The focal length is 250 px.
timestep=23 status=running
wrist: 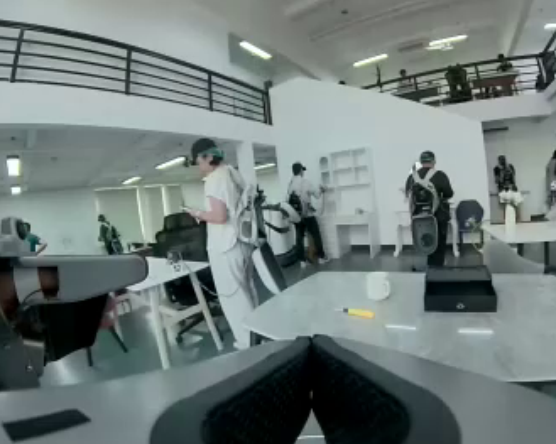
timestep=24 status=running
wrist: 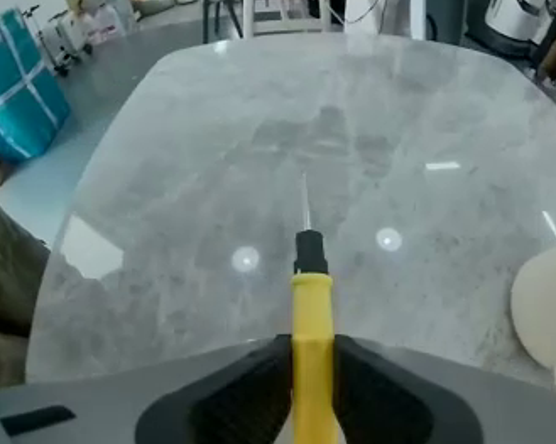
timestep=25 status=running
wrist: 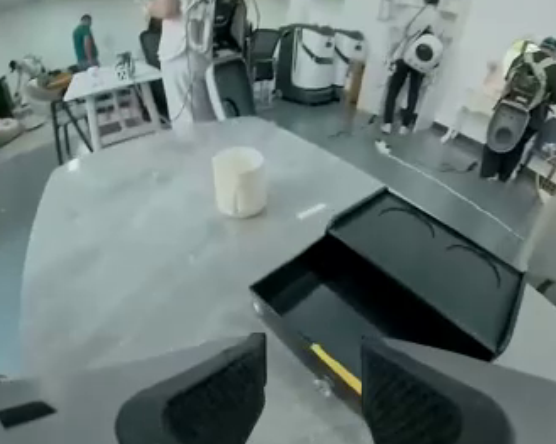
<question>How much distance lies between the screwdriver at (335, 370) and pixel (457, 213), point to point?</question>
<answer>2.05 metres</answer>
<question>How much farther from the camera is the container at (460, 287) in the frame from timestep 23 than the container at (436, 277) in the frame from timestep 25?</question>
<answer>0.51 metres</answer>
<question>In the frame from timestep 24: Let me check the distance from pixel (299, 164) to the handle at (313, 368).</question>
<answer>0.16 metres</answer>
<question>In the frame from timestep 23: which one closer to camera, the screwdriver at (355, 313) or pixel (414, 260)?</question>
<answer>the screwdriver at (355, 313)</answer>
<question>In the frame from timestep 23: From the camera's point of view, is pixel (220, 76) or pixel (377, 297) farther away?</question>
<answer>pixel (220, 76)</answer>
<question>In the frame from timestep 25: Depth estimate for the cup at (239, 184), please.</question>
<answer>0.39 metres</answer>
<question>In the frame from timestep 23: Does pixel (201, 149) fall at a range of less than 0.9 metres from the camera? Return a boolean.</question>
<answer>false</answer>
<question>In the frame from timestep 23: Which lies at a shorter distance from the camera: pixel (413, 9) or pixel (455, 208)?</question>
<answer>pixel (455, 208)</answer>
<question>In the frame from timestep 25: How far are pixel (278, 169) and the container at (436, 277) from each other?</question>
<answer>0.40 metres</answer>
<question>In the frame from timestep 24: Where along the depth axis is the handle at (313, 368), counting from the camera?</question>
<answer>0.10 metres</answer>
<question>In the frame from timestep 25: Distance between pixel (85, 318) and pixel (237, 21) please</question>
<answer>1.46 metres</answer>
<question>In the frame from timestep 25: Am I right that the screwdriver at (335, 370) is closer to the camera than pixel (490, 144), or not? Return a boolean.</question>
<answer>true</answer>
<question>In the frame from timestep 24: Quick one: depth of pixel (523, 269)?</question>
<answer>0.14 metres</answer>
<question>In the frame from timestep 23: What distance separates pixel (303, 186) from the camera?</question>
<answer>4.49 metres</answer>
